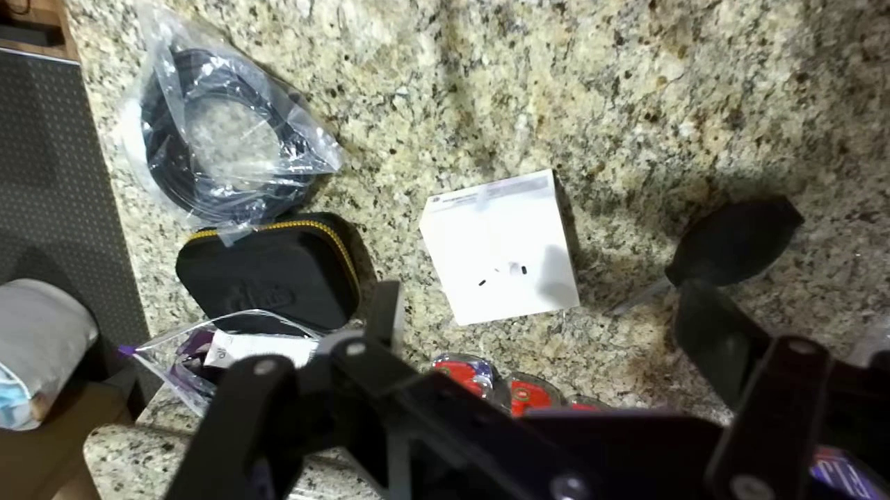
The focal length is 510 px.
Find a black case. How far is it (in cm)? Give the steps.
Position in the image: (282, 273)
Opposite edges: (190, 293), (354, 265)
Span in the image = √((354 − 190)² + (293 − 265)²) = 166 px
True span ≈ 13.9 cm
Depth = focal length × true span / span in the image = 510 × 13.9 / 166 = 42.7 cm
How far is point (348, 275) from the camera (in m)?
0.410
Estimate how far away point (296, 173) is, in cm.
39.1
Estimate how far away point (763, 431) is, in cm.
8.3
